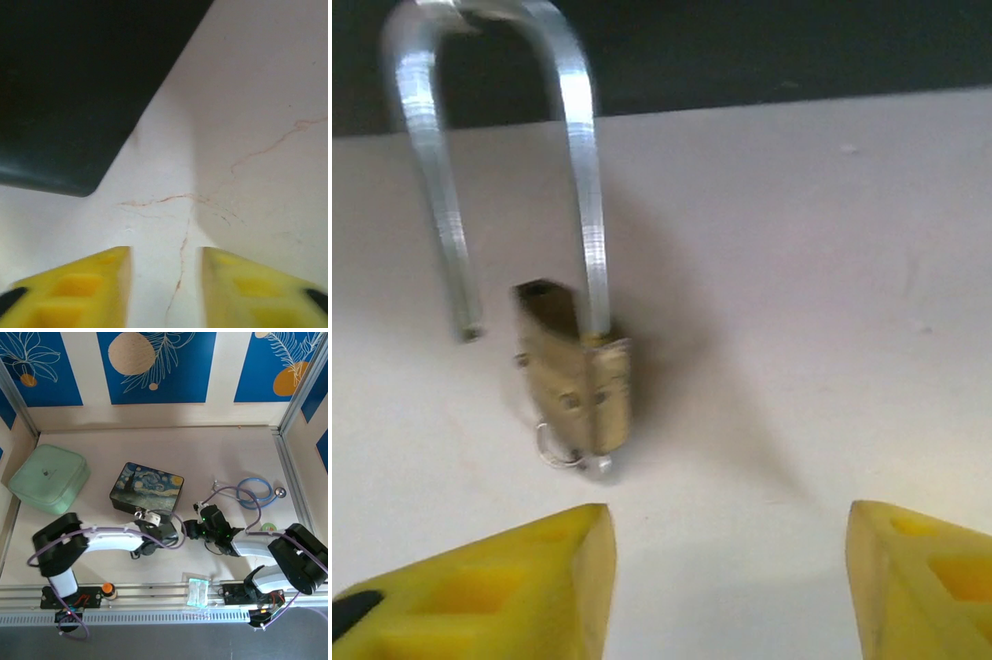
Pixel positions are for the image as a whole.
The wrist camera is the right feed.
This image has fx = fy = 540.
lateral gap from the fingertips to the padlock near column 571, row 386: left 2.9 cm
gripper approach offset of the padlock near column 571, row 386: 1.7 cm
